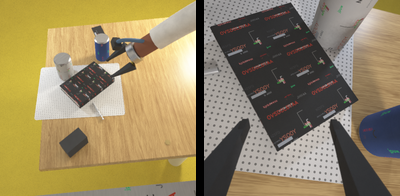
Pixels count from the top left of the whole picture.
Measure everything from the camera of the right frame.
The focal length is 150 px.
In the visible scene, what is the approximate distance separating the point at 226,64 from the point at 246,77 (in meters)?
0.05

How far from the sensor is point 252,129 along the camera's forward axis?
212 millimetres

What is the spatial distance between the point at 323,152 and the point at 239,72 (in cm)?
16.3

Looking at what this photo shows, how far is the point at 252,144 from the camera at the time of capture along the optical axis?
0.21 meters

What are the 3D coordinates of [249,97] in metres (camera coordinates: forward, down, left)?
(0.198, 0.000, 0.070)

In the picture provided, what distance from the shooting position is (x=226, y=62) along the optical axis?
234 millimetres

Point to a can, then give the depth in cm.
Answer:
(399, 131), 16.3 cm

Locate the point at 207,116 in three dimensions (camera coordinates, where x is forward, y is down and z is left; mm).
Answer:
(205, 25, 129)

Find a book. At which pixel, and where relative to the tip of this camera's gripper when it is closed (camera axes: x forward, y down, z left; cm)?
(283, 72), offset (8.1, -6.0, 1.6)

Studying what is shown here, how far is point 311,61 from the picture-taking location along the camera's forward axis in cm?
23.3

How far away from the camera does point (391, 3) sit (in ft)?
4.55

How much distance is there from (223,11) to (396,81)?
0.34 meters

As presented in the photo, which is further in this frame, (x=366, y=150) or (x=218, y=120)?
(x=366, y=150)

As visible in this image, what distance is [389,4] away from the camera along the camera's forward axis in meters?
1.37

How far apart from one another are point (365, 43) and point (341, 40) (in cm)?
8.2

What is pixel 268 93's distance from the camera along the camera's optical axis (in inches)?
8.04

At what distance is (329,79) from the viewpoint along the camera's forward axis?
230mm

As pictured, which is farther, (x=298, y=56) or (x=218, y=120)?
(x=298, y=56)
